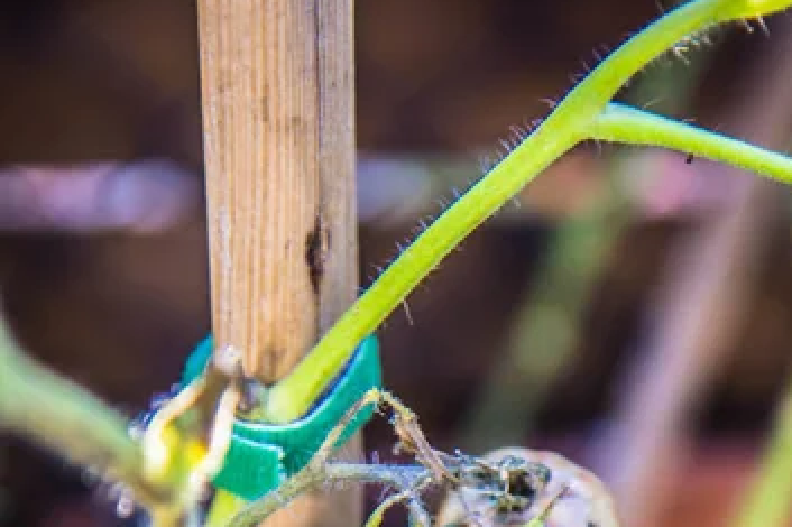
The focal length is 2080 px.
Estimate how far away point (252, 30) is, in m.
0.33
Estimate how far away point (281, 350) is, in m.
0.34
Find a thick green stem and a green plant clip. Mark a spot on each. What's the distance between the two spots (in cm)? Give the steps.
Thick green stem: pixel (420, 263), depth: about 30.8 cm
Green plant clip: pixel (295, 438), depth: about 33.1 cm
Difference in the image plane: about 3.2 cm
Depth difference = 33.1 - 30.8 = 2.3 cm
Distance = sqrt(difference in the image plane^2 + depth difference^2) = sqrt(3.2^2 + 2.3^2) = 3.9 cm
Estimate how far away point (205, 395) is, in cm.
33.6
